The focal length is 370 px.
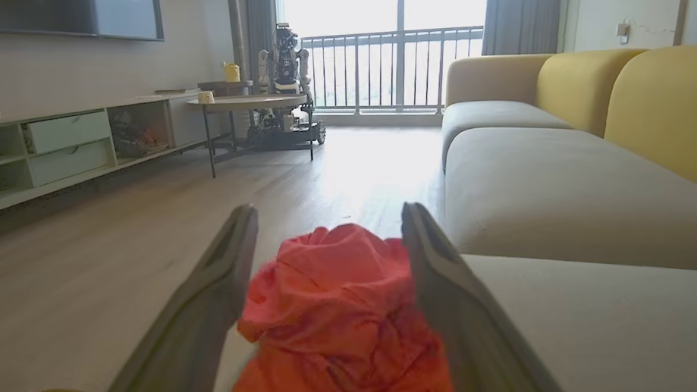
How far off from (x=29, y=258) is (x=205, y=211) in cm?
72.2

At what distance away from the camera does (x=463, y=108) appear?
8.000 feet

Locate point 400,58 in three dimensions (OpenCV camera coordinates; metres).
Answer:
(0.563, -1.506, 4.039)

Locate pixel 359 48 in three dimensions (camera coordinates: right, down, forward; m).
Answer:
(0.118, -1.659, 4.102)

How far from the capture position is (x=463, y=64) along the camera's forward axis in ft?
9.584

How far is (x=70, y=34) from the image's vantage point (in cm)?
194.9

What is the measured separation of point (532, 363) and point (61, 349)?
1.208 m

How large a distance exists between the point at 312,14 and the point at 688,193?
4061mm

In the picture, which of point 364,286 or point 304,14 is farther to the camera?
point 304,14

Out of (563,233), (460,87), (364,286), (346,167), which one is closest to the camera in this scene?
(364,286)

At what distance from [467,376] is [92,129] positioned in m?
2.239

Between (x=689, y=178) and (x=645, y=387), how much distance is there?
0.985 metres

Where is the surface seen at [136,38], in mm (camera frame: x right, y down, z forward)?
(-1456, -1089, 2411)

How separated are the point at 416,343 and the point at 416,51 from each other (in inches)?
160.80

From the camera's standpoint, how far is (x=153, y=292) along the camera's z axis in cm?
116.2

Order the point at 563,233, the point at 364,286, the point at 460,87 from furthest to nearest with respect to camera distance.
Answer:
the point at 460,87
the point at 563,233
the point at 364,286

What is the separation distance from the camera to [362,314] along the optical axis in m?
0.301

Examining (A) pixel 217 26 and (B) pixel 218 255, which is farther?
(A) pixel 217 26

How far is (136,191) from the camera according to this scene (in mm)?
2137

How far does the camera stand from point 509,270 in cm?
50.7

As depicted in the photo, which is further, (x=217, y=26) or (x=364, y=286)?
(x=217, y=26)

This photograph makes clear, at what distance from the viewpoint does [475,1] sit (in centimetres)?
370.0

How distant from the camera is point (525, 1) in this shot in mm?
3427
